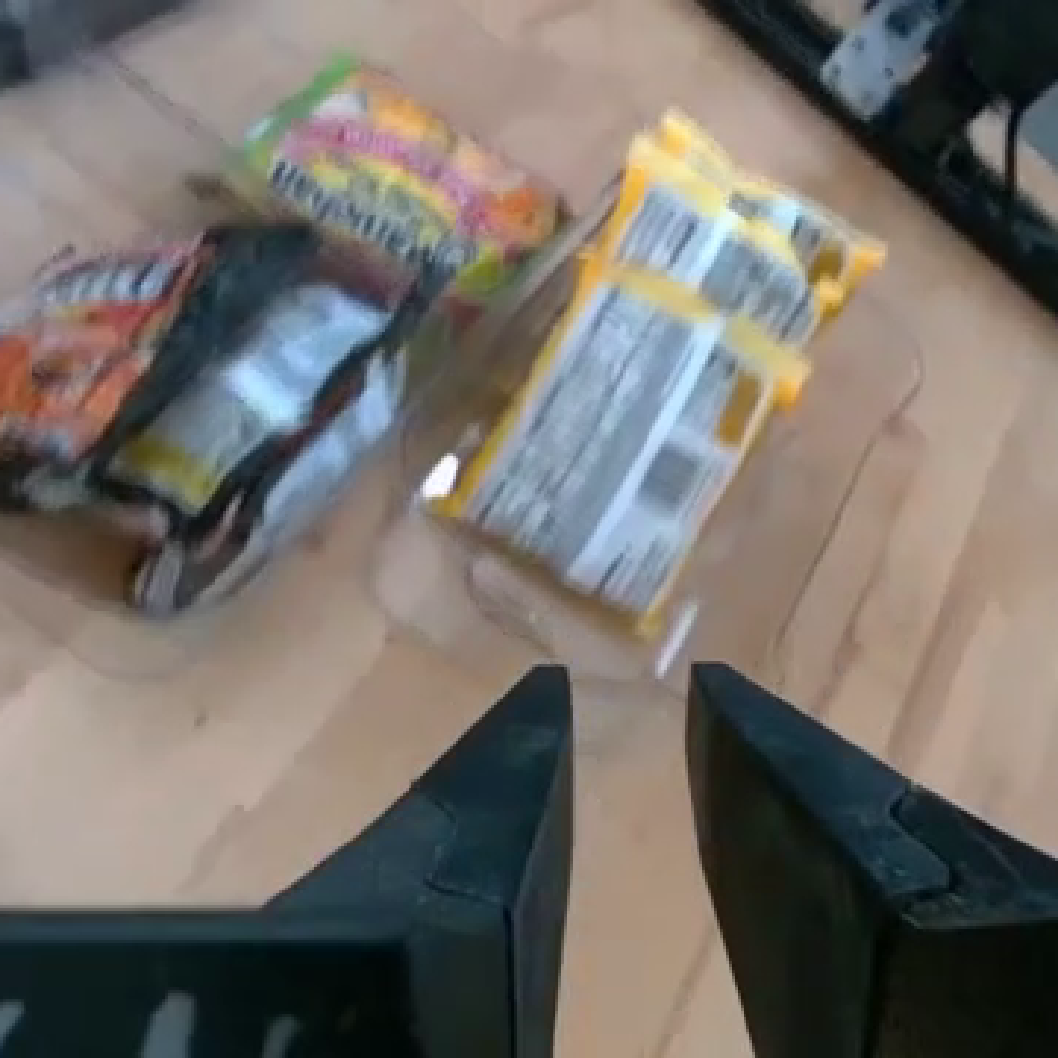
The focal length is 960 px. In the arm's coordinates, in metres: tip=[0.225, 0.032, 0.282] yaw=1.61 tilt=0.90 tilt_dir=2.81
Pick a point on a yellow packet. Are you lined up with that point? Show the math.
Yellow packet: at (592, 483)
Going straight down, the gripper lands at: (259, 916)
Gap right in the image ~ 0.111 m
Gap up in the image ~ 0.179 m
Image right, in the arm's axes = (cos(yaw), sin(yaw)) = (cos(1.61), sin(1.61)) = (-0.039, 0.999)
Image up, in the arm's axes = (-sin(yaw), cos(yaw)) = (-0.999, -0.039)
Move = gap right * image right + gap up * image up = 0.111 * (-0.039, 0.999) + 0.179 * (-0.999, -0.039) = (-0.183, 0.104) m
Target = tip + move = (0.225, 0.032) + (-0.183, 0.104) = (0.042, 0.136) m
Length of the move = sqrt((-0.183)**2 + 0.104**2) = 0.210 m
Lined up (within 0.02 m)? 0.210 >= 0.02, so no
